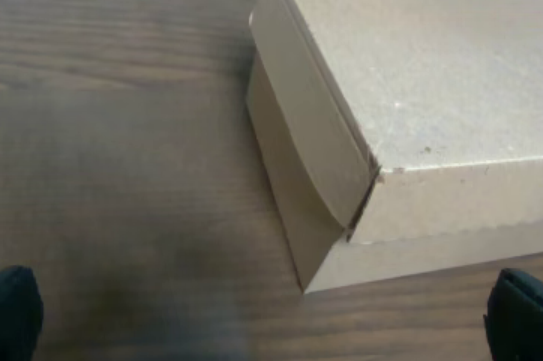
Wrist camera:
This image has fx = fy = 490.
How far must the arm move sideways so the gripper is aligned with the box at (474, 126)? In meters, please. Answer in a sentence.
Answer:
The lateral offset of the box at (474, 126) from the gripper fingertips is 0.083 meters to the right.
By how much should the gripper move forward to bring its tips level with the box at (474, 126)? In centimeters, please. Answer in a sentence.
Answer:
The along-axis distance from the fingertips to the box at (474, 126) works out to 9.7 centimeters.
